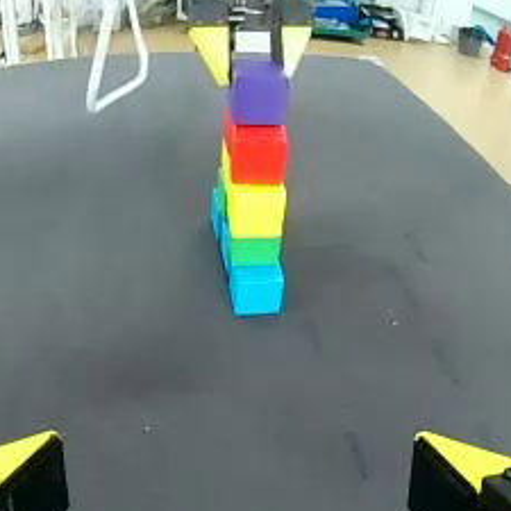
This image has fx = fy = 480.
Query: In terms of width, is the purple cube @ <257, 89> smaller than 3 in? Answer yes or no.
Result: Yes.
Query: Up or down: where is the purple cube @ <257, 89> in the image relative to the blue cube @ <257, 287>?
Result: up
Query: From the blue cube @ <257, 287>, is the red cube @ <257, 151> down or up in the frame?
Result: up
